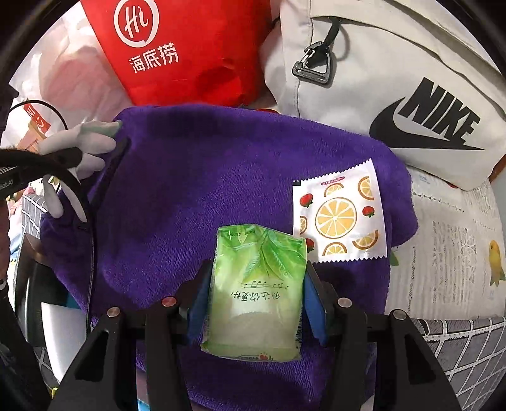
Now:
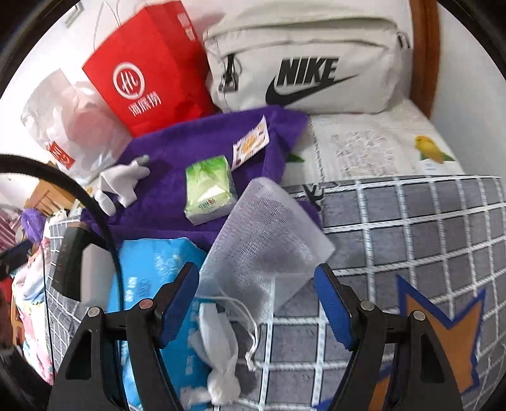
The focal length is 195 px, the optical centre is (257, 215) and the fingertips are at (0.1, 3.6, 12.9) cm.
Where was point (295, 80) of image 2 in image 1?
[425, 119]
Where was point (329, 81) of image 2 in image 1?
[458, 142]
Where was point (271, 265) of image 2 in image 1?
out of view
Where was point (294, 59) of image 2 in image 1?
[438, 88]
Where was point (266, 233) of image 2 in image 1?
out of view
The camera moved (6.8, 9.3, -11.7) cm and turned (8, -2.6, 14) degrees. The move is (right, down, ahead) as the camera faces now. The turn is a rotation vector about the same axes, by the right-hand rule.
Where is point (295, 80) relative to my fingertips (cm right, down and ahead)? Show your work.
In image 1: (425, 119)
Lens distortion: too large to triangulate
Estimated depth ≈ 22.3 cm
Right of the camera ≈ 5.3 cm
Down from the camera ≈ -18.9 cm
From the fingertips = (right, down, depth) - fingertips = (5.3, -18.9, 22.3) - (0.1, 3.6, 12.9) = (5.2, -22.5, 9.4) cm
Between the fingers? no
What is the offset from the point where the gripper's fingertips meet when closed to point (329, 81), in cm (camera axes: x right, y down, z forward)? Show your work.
In image 1: (458, 142)
Lens distortion: too large to triangulate
Estimated depth ≈ 21.6 cm
Right of the camera ≈ 10.2 cm
Down from the camera ≈ -19.0 cm
From the fingertips = (right, down, depth) - fingertips = (10.2, -19.0, 21.6) - (0.1, 3.6, 12.9) = (10.1, -22.6, 8.7) cm
Between the fingers? no
